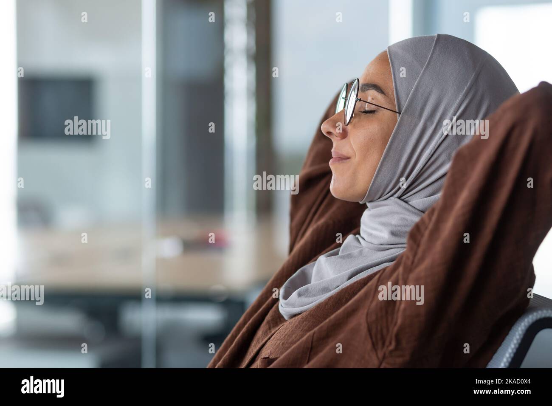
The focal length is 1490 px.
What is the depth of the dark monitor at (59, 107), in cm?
394.3
